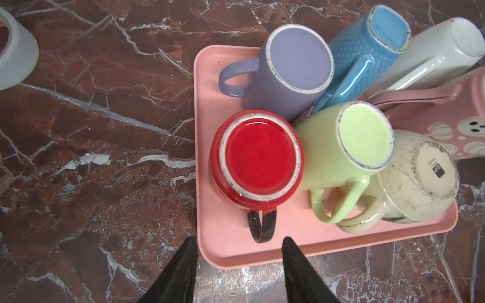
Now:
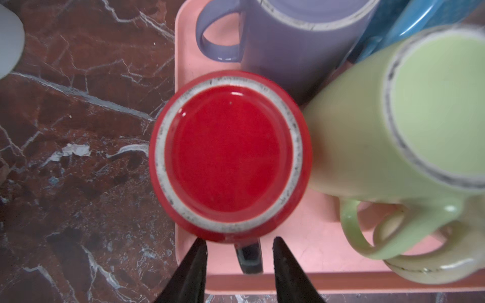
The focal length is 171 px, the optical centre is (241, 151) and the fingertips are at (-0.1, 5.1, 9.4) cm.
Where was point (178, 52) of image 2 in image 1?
[196, 86]
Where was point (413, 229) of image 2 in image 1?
[349, 196]
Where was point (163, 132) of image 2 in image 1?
[223, 143]
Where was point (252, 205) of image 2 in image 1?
[276, 185]
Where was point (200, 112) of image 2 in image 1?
[242, 132]
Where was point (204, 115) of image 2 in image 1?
[245, 134]
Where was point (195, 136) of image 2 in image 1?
[240, 146]
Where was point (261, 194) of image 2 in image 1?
[280, 179]
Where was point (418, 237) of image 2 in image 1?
[352, 201]
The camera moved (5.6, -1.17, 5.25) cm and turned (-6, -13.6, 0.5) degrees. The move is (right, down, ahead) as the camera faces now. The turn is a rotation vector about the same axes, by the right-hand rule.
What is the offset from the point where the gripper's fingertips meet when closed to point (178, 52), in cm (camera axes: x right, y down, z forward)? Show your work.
In image 1: (196, 86)
Lens distortion: small
With the camera's turn undone = (196, 86) rotated by (6, 13.6, -0.5) degrees = (236, 67)
Shift in x = 236 − 178 = 58 px
Pixels from centre = 236 − 241 = -5 px
Depth = (focal length × move right − pixels from centre × move ahead) ÷ shift = (171 × 5.6 − (-5) × 5.25) ÷ 58 = (957.6 − (-26.25)) ÷ 58 = 983.85 ÷ 58 = 17.0 cm
Right of the camera ≈ -6.3 cm
Down from the camera ≈ -9.2 cm
From the fingertips = (right, down, depth) − fingertips = (-6.3, -9.2, 17.0) − (-0.1, 5.1, 9.4) = (-6.2, -14.3, 7.6) cm
Would the fingertips close on that exact spot? no
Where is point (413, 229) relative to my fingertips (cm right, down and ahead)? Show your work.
In image 1: (349, 196)
Lens distortion: small
With the camera's turn undone = (349, 196) rotated by (6, 13.6, -0.5) degrees = (414, 183)
Shift in y = 183 − 229 = -46 px
Pixels from centre = 183 − 151 = 32 px
Depth = (focal length × move down − pixels from centre × move ahead) ÷ shift = (171 × (-1.17) − 32 × 5.25) ÷ (-46) = (-200.07 − 168) ÷ (-46) = -368.07 ÷ (-46) = 8.0 cm
Right of the camera ≈ 8.1 cm
Down from the camera ≈ 3.4 cm
From the fingertips = (right, down, depth) − fingertips = (8.1, 3.4, 8.0) − (-0.1, 5.1, 9.4) = (8.2, -1.7, -1.4) cm
Would the fingertips close on that exact spot? no
